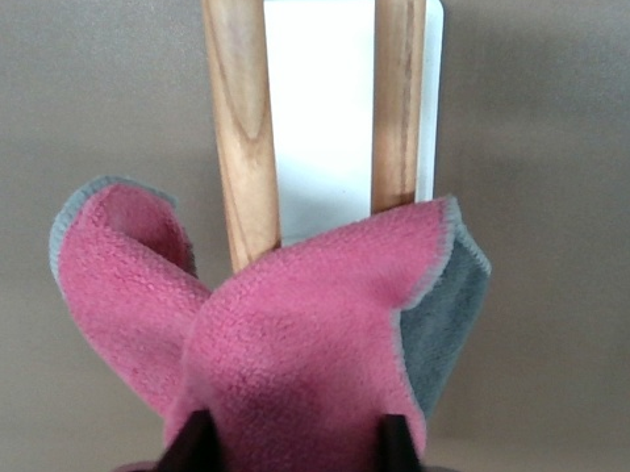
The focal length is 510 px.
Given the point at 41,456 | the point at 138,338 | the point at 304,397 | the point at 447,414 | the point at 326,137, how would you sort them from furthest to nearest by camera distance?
the point at 41,456
the point at 447,414
the point at 326,137
the point at 138,338
the point at 304,397

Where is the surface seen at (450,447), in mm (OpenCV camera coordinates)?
(90, 140, 326)

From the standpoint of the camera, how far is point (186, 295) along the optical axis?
0.483ft

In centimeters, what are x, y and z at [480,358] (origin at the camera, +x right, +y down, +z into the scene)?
(10.0, 7.4, 30.2)

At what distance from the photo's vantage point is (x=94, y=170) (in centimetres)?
27.5

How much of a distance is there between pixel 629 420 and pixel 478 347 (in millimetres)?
115

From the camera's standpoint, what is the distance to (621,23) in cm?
23.7

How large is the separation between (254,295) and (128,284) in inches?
1.59

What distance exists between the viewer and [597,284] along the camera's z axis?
0.282 m

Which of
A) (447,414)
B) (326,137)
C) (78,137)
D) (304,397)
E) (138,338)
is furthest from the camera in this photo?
(447,414)

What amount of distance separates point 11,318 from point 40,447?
101 millimetres

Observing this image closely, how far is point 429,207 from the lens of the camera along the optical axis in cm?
15.0

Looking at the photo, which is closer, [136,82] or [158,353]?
[158,353]

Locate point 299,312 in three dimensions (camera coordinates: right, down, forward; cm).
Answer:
(-0.4, 2.0, 13.2)

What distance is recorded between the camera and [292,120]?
24.9cm

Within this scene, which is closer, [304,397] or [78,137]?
[304,397]

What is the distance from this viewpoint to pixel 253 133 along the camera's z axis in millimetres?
129

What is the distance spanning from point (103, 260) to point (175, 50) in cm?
14.3

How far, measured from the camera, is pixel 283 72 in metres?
0.242

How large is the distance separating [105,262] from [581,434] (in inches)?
12.32

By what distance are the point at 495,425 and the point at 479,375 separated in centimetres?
4.1

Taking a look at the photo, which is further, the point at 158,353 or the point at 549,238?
the point at 549,238

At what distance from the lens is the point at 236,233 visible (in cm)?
14.1
